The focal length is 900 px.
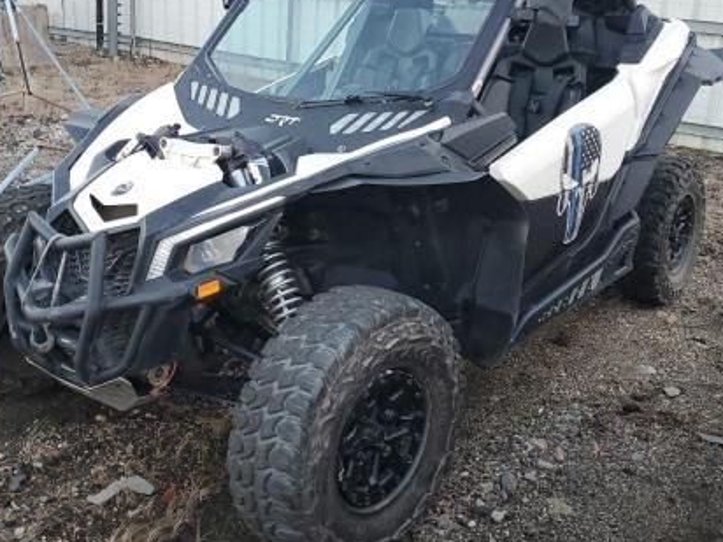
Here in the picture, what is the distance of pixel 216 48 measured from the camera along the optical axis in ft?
13.9

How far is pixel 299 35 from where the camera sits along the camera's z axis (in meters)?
3.99

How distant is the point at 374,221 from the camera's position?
3.42 m

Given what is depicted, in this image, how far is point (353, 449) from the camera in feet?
9.46

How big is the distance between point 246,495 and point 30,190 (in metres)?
1.99

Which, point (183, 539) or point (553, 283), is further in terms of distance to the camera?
point (553, 283)

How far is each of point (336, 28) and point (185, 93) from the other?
74 cm

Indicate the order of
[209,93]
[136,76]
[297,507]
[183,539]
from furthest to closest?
[136,76] > [209,93] > [183,539] > [297,507]

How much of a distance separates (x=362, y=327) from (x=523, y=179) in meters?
0.94

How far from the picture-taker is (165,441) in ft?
12.1

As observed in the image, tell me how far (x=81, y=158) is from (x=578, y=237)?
224 centimetres

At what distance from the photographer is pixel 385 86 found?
3674 millimetres

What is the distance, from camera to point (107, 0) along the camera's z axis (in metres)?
14.4

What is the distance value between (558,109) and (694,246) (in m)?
1.94

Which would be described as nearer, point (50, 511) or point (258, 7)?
point (50, 511)

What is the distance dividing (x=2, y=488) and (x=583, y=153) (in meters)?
2.65

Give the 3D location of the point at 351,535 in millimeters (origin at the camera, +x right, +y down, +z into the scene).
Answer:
(-31, 827, 2841)

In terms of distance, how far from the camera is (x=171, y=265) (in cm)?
281

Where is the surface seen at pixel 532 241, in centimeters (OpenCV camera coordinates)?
(69, -12, 366)

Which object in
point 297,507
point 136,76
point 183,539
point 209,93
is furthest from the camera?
point 136,76

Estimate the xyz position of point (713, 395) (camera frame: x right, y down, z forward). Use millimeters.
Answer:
(1696, 599, 4397)

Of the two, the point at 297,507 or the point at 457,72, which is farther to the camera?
the point at 457,72

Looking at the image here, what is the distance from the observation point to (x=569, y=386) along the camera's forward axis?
4396mm
